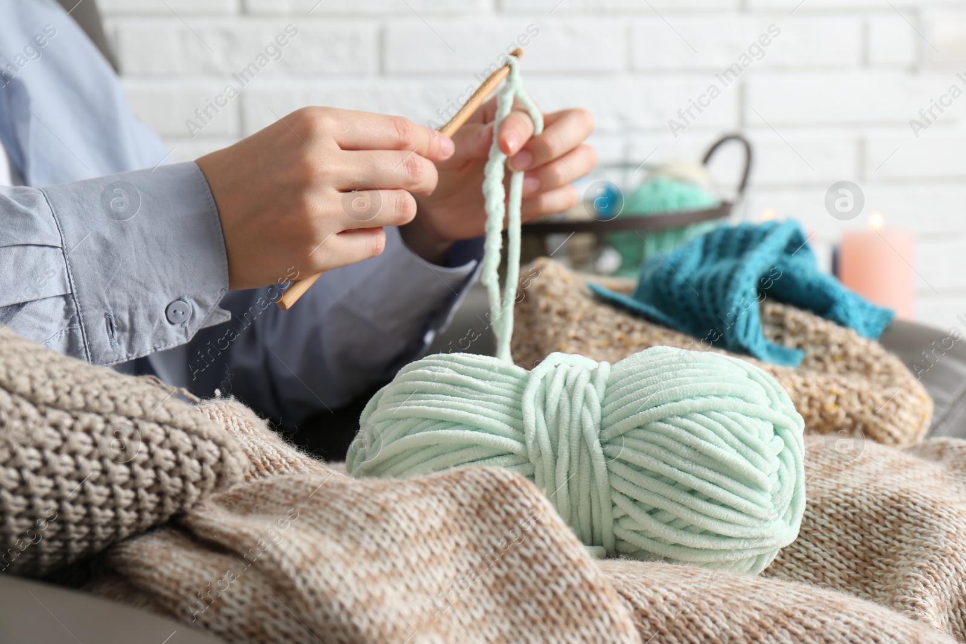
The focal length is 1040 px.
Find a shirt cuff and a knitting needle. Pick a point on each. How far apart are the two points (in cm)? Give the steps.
Shirt cuff: at (141, 259), depth ≈ 44.1 cm
Knitting needle: at (447, 130), depth ≈ 46.5 cm
Offset in the image plane ≈ 14.1 cm
Depth offset = 46.5 − 44.1 = 2.4 cm
Straight-line distance = √(offset in the image plane² + depth offset²) = √(14.1² + 2.4²) = 14.3 cm
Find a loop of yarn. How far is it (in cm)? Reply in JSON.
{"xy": [601, 428], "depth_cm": 36.1}
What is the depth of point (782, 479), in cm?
35.9
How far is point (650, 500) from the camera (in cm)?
35.1
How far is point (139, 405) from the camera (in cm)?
32.3
